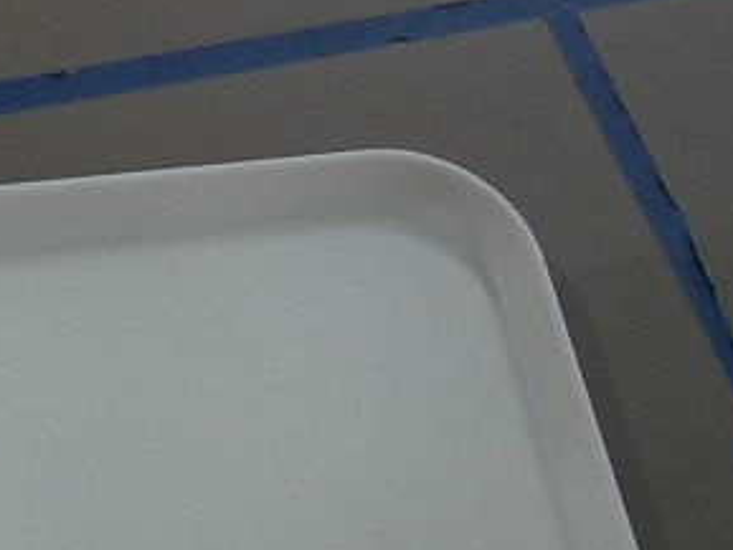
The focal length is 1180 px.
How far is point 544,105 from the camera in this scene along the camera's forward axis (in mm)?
310

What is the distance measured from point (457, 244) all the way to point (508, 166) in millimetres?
29

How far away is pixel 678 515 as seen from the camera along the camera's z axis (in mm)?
258

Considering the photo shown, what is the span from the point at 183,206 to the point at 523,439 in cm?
9.4

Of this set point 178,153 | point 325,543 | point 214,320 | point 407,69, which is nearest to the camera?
point 325,543

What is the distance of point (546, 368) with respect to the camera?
0.267 meters

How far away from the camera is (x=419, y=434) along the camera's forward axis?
0.256 metres

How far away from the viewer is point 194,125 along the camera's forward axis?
11.45 inches

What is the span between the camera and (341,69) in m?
0.306

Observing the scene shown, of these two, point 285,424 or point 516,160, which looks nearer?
point 285,424

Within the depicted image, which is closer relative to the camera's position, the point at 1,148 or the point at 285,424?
the point at 285,424

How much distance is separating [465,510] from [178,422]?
0.210 ft

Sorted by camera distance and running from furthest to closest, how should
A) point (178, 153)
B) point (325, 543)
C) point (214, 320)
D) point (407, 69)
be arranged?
point (407, 69) → point (178, 153) → point (214, 320) → point (325, 543)

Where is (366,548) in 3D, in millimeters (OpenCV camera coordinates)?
(0, 57, 242)

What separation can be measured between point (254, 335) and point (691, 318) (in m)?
0.105

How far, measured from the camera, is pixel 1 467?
0.239 meters

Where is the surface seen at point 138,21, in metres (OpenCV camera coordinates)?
(-0.058, -0.064, 0.304)

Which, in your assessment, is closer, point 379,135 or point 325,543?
point 325,543

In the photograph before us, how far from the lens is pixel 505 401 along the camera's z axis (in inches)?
10.37

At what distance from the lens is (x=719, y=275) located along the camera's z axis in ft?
0.957

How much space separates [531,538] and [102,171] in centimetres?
13.1

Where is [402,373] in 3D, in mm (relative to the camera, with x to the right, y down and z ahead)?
(8, 22, 263)

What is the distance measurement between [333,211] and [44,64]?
81 mm
